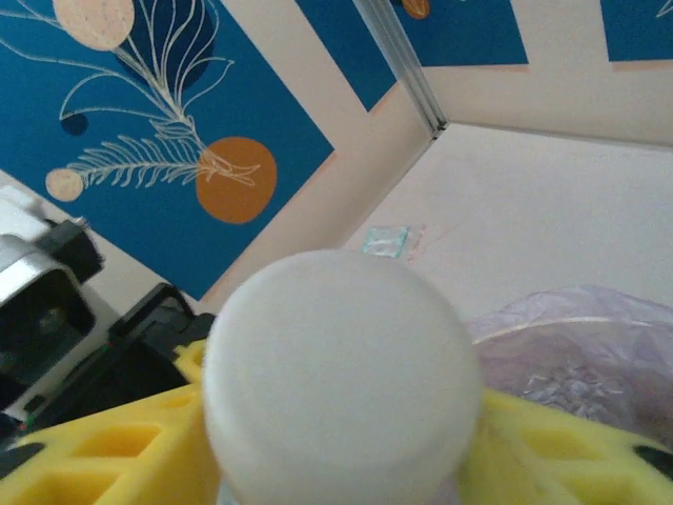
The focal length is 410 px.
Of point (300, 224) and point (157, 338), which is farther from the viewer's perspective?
point (300, 224)

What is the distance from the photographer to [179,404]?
3.12 inches

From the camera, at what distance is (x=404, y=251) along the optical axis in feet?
2.481

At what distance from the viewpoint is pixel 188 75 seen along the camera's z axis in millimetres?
669

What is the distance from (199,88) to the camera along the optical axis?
0.685 m

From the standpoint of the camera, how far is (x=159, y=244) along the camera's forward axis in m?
0.731

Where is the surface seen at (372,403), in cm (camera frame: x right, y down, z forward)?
(0.6, 2.2, 6.1)

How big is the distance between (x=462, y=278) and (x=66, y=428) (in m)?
0.635

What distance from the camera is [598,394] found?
0.236 metres

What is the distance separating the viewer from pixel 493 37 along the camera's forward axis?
676 mm

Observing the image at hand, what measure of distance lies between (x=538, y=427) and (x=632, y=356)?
19.2 centimetres

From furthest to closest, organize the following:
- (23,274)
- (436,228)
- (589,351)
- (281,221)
1. (281,221)
2. (436,228)
3. (589,351)
4. (23,274)

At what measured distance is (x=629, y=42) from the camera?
0.532 m

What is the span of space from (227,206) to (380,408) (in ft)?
2.474

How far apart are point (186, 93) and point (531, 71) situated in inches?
22.39

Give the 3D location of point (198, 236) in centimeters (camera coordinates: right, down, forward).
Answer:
(-25.2, -3.0, 76.5)

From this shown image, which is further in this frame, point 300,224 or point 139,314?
point 300,224

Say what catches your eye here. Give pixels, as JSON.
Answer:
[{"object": "white-capped bottle", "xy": [337, 368]}]
